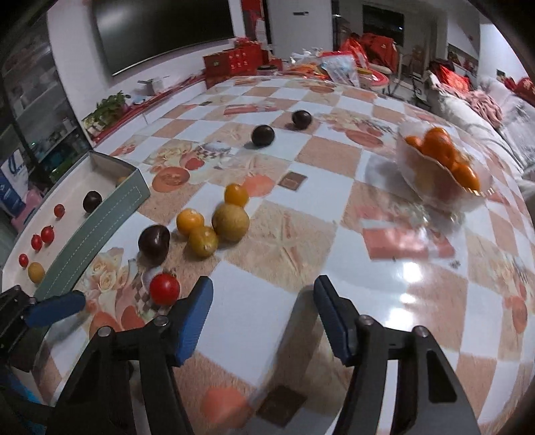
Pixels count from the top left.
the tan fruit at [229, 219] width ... 3 cm
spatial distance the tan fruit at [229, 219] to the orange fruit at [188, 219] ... 3 cm
